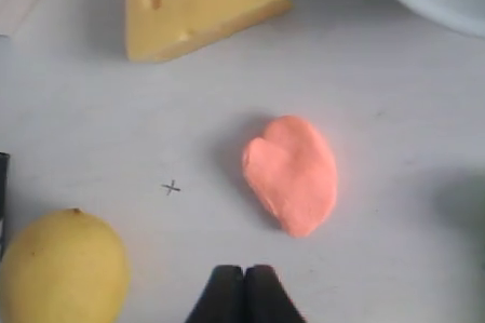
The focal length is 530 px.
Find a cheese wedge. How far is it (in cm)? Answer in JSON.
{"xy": [184, 4], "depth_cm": 22.9}
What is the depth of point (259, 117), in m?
0.259
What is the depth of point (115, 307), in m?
0.253
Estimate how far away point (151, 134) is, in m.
0.274
